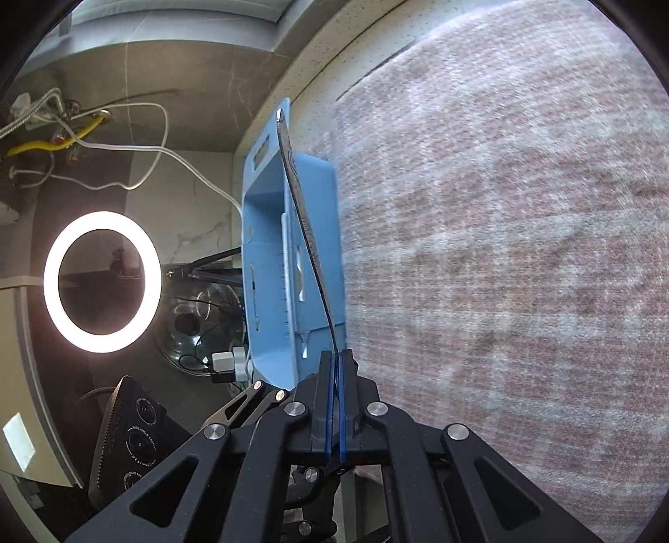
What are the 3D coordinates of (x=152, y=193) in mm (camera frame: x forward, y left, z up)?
(462, 430, 228)

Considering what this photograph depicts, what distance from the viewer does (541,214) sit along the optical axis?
0.095 m

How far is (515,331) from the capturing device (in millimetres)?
114

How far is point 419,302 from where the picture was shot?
170 mm

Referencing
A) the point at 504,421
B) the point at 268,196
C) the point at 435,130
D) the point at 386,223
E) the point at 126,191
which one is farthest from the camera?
the point at 126,191

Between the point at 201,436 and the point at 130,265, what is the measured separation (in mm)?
540

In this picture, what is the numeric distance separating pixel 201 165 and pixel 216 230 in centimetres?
17.9

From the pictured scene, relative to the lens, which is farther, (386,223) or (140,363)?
(140,363)

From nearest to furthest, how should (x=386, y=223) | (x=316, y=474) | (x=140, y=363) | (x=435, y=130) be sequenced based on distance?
(x=316, y=474) → (x=435, y=130) → (x=386, y=223) → (x=140, y=363)

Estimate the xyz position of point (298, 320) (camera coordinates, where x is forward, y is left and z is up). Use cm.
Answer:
(22.6, 3.3, -2.7)

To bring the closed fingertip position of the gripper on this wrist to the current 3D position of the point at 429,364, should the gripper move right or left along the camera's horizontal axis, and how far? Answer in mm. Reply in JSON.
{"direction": "right", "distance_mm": 63}

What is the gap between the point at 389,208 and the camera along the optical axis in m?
0.183

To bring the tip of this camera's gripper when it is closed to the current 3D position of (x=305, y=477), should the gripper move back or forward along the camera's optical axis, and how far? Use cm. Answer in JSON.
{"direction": "back", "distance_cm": 3.2}

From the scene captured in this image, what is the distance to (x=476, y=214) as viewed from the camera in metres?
0.128

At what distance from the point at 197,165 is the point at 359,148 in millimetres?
521

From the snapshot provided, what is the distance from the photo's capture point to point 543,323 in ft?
0.328

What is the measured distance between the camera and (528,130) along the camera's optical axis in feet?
0.289

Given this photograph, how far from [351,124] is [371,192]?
3.06 inches

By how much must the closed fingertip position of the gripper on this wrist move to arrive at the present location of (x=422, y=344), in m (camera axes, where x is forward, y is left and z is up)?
(0.041, -0.059, -0.001)

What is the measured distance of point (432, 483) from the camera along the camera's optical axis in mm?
46

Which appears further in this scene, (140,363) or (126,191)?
(140,363)

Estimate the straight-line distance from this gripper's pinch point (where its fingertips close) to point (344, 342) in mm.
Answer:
129

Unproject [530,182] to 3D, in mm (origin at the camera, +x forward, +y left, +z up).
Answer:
(96, -100, 56)

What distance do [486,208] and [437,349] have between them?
9.5 centimetres

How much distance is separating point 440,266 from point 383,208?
2.58 inches

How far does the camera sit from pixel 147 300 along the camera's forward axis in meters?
0.391

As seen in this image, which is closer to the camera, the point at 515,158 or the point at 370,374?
the point at 515,158
